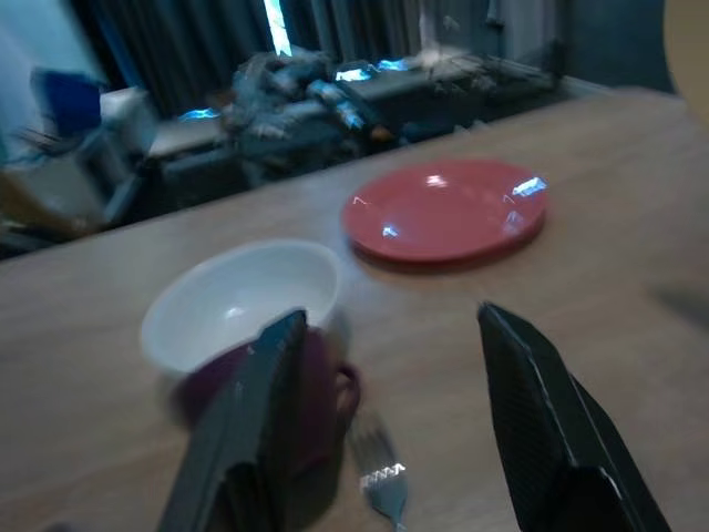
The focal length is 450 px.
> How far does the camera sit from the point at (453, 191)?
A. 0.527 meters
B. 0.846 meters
A
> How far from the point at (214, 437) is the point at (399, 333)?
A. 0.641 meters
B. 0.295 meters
B
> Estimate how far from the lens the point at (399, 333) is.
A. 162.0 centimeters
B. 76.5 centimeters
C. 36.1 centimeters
C
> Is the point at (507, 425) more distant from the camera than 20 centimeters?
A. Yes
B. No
B
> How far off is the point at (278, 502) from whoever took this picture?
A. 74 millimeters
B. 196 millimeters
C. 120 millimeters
A
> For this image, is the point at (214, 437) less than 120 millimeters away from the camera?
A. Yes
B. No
A
